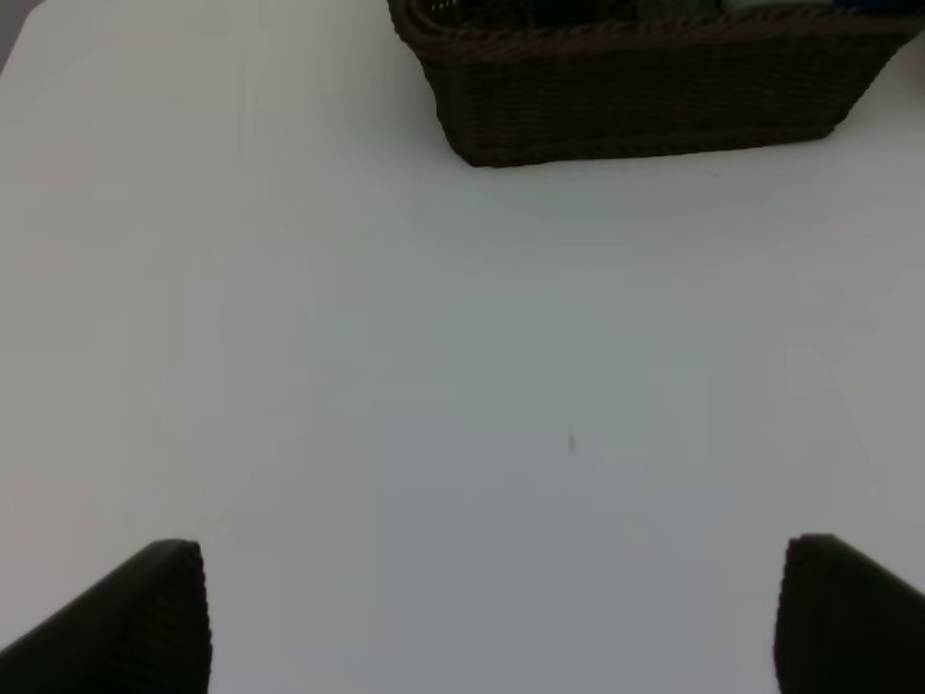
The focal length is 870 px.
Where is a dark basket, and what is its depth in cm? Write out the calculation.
Location: (651, 103)
Edge pixels: (429, 83), (869, 83)
Size in the image = 869 - 429 = 440 px
Actual size ≈ 24.0 cm
Distance = focal length × actual size / size in the image = 870 × 24.0 / 440 = 47.5 cm
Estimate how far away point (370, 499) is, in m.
0.405
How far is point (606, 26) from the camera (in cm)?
43.9
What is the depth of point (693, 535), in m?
0.396
